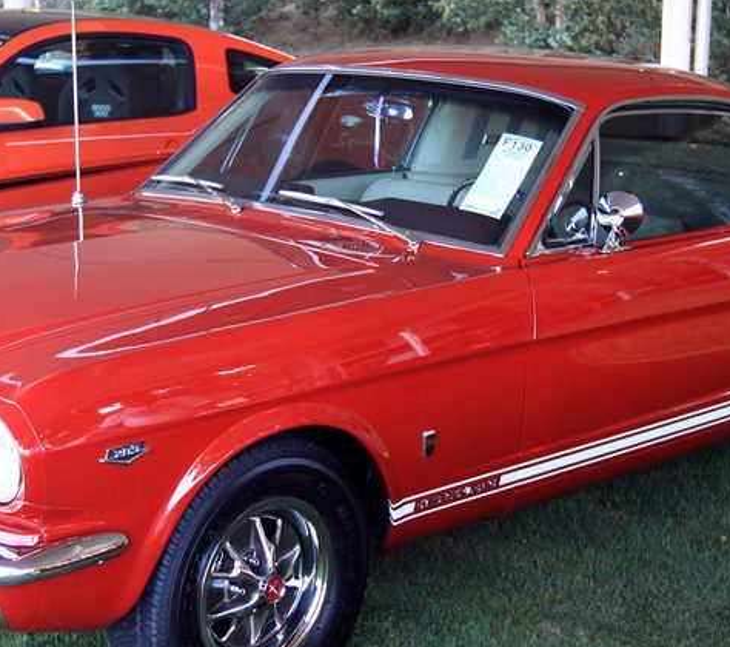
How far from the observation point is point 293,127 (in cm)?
471

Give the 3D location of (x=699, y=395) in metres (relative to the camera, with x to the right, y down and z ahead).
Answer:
(1.10, 0.23, 4.60)

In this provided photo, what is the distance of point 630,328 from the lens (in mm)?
4272

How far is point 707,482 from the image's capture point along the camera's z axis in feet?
17.5

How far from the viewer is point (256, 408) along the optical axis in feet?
11.0

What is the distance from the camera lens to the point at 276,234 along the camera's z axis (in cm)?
428

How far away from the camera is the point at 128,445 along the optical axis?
10.3 feet

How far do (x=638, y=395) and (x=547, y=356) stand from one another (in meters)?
0.47

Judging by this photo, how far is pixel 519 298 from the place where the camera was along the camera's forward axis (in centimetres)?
396

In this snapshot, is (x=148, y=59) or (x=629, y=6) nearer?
(x=148, y=59)

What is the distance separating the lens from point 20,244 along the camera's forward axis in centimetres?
423

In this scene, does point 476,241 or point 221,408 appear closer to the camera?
point 221,408

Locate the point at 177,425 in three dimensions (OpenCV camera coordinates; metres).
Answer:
(-0.43, 0.23, 3.20)

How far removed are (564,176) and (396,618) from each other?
4.63 ft

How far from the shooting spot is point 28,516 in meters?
3.06

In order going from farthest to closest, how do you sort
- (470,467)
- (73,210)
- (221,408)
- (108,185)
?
(108,185), (73,210), (470,467), (221,408)

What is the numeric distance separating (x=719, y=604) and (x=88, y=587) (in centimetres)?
207

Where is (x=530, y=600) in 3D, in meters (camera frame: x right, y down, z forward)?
(0.50, 0.84, 4.29)

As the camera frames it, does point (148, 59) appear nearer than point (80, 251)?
No

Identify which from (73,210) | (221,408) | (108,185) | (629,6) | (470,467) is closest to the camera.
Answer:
(221,408)

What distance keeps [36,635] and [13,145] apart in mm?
3276

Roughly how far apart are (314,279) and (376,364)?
1.14 feet

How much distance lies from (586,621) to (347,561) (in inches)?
34.8
